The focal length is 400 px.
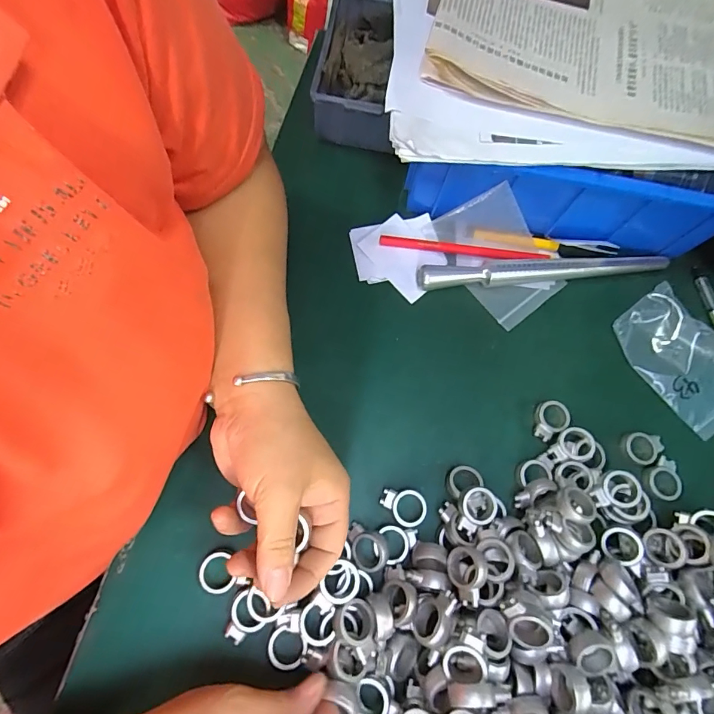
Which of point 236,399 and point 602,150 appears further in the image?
point 602,150

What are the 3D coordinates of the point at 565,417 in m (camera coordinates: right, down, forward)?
(0.170, 0.050, 0.328)

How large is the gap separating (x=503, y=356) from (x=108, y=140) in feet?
1.021

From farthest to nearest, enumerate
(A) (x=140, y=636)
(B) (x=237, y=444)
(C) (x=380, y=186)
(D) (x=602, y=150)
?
(C) (x=380, y=186), (D) (x=602, y=150), (A) (x=140, y=636), (B) (x=237, y=444)

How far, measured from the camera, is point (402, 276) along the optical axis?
36.4cm

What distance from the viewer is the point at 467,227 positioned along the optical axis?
0.374 metres

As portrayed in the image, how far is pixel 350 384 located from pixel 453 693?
0.688 feet

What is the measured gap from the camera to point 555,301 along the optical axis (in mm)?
368

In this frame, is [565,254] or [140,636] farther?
[565,254]

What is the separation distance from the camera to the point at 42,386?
156 millimetres

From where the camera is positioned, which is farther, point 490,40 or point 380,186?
point 380,186

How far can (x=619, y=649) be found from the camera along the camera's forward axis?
9.80 inches

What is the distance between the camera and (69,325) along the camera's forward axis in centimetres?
15.2

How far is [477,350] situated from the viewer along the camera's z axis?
353 mm

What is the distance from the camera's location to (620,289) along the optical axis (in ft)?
1.219

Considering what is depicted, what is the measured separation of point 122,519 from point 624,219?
436 millimetres

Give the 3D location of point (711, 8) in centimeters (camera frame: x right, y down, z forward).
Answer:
(29.7, -29.2, 33.7)

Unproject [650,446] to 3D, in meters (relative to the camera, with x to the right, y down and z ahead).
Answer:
(0.236, 0.072, 0.323)

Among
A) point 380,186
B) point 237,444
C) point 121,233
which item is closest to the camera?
point 121,233

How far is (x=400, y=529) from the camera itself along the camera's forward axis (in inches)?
11.52

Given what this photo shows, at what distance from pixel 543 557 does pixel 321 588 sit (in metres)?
0.151

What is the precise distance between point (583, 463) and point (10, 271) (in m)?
0.357

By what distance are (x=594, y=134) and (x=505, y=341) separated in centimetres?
17.0
